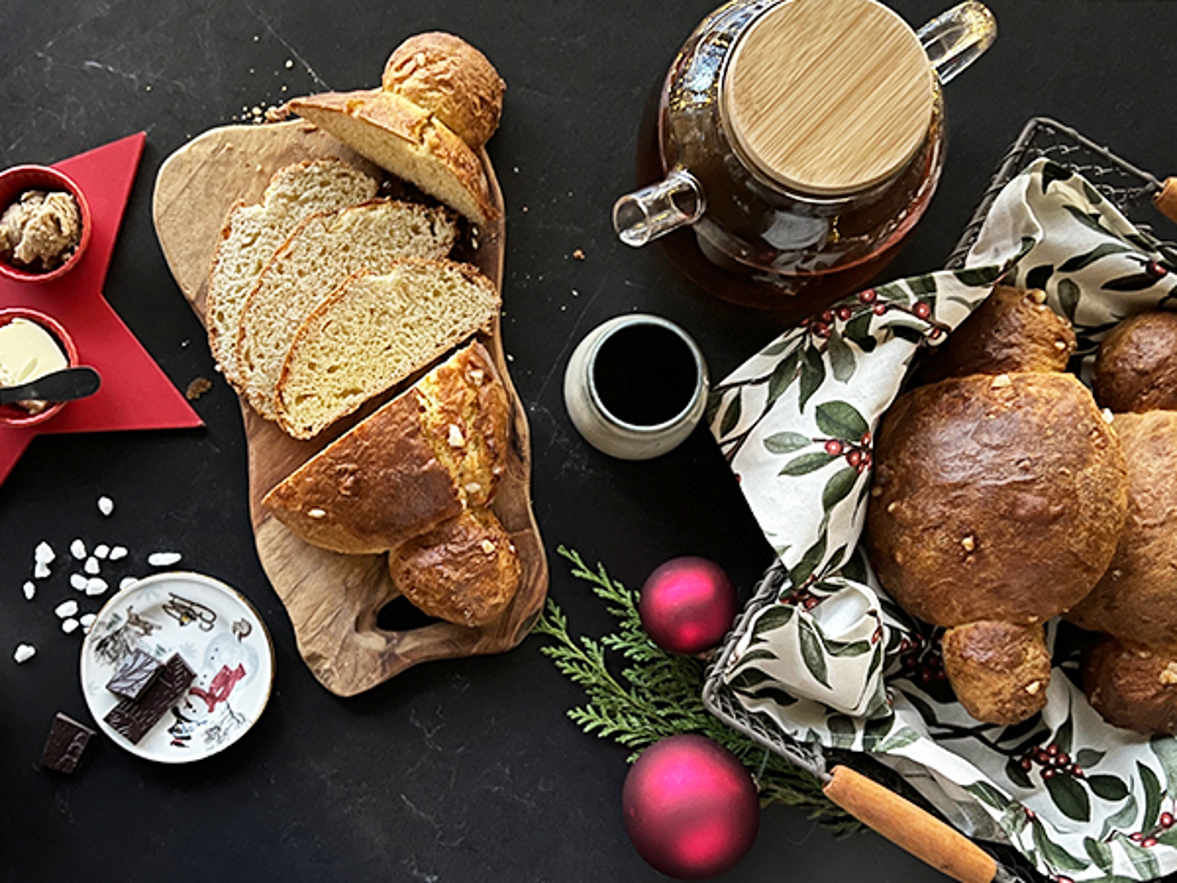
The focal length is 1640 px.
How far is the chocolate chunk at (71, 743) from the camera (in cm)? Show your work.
Opposite edges: (77, 721), (52, 772)
True size ≈ 3.1 cm
Size in pixels = √((77 - 52)² + (772 - 721)²) = 57 px
Distance from the camera = focal length × true size / size in pixels = 1640 × 3.1 / 57 = 89.2 cm
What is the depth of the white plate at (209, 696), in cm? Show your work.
Opposite edges: (79, 667), (274, 667)
True size ≈ 10.5 cm
Size in pixels = 274 - 79 = 195 px
Distance from the camera = focal length × true size / size in pixels = 1640 × 10.5 / 195 = 88.3 cm
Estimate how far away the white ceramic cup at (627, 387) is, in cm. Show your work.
Opposite edges: (635, 313), (635, 461)
True size ≈ 7.6 cm
Size in pixels = 461 - 313 = 148 px
Distance from the camera = focal length × true size / size in pixels = 1640 × 7.6 / 148 = 84.2 cm
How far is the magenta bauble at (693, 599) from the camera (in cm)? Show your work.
Opposite edges: (687, 556), (687, 655)
True size ≈ 5.1 cm
Size in pixels = 655 - 556 = 99 px
Distance from the camera = focal length × true size / size in pixels = 1640 × 5.1 / 99 = 84.5 cm
